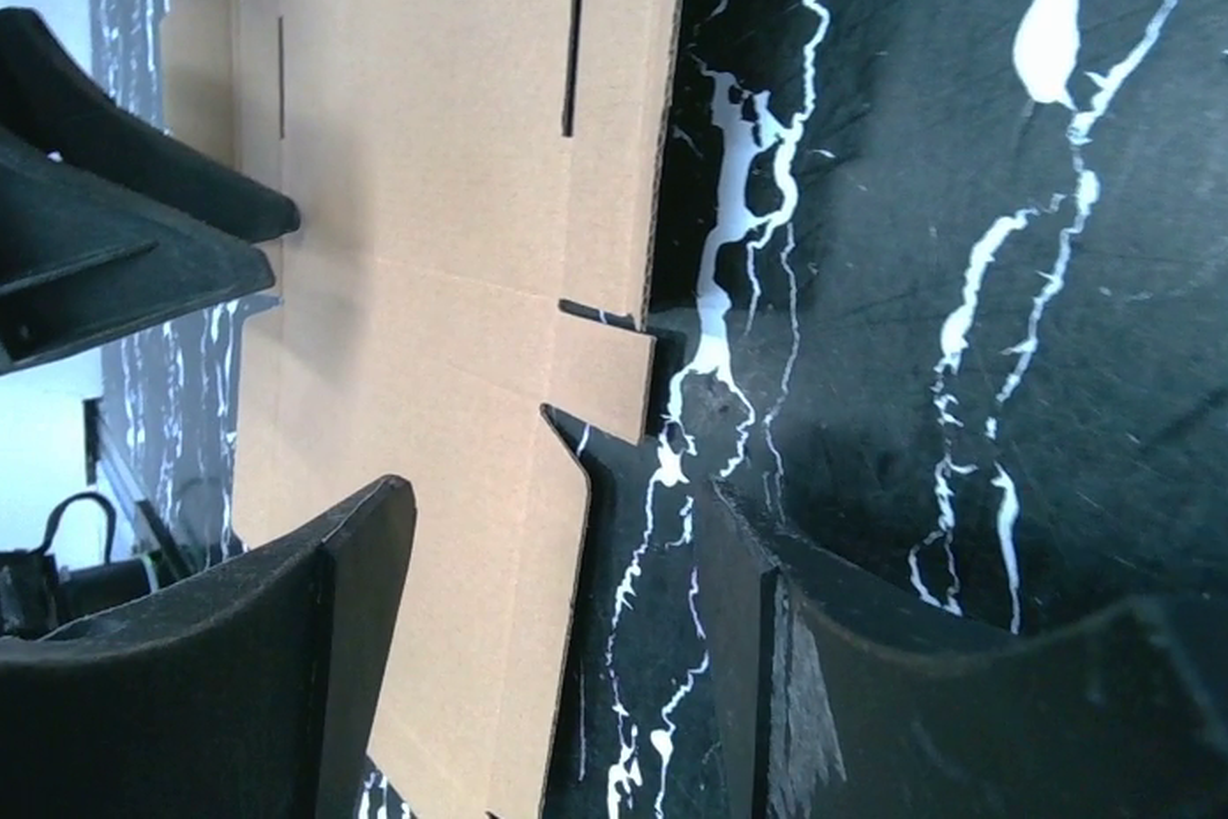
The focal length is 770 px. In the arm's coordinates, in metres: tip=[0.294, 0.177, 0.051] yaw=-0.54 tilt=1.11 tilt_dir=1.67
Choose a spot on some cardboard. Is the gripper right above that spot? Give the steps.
Cardboard: at (479, 214)
Where the gripper would land: (682, 472)
Gap right in the picture ≈ -0.078 m
Gap up in the picture ≈ 0.068 m
Picture right, in the arm's axes = (cos(yaw), sin(yaw)) = (cos(-0.54), sin(-0.54)) = (0.858, -0.514)
Picture up, in the arm's axes = (-sin(yaw), cos(yaw)) = (0.514, 0.858)
Move = gap right × picture right + gap up × picture up = -0.078 × (0.858, -0.514) + 0.068 × (0.514, 0.858) = (-0.032, 0.098) m
Goal = tip + move = (0.294, 0.177) + (-0.032, 0.098) = (0.262, 0.275) m
Length of the move = √((-0.032)² + 0.098²) = 0.103 m
Lined up (within 0.02 m)? 0.103 ≥ 0.02, so no
